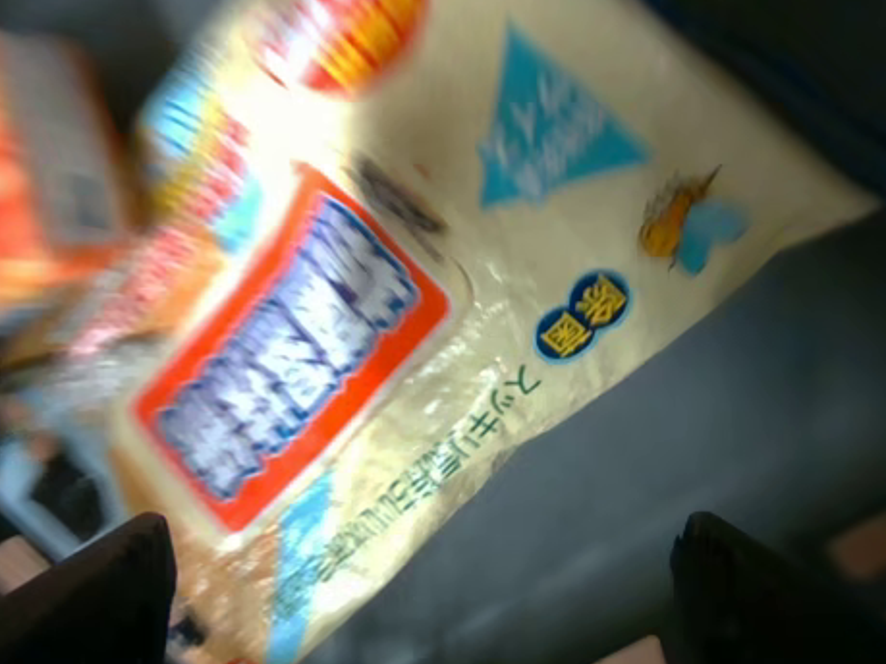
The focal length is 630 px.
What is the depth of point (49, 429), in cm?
16.1
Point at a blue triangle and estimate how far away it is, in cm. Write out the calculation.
Position in the image: (560, 141)
Opposite edges: (483, 188), (584, 87)
Span in pixels = √((584 − 483)² + (188 − 87)²) = 143 px
Actual span ≈ 2.5 cm
Depth = focal length × actual span / span in pixels = 630 × 2.5 / 143 = 11.0 cm
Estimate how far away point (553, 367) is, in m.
0.121
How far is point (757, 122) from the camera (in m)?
0.113
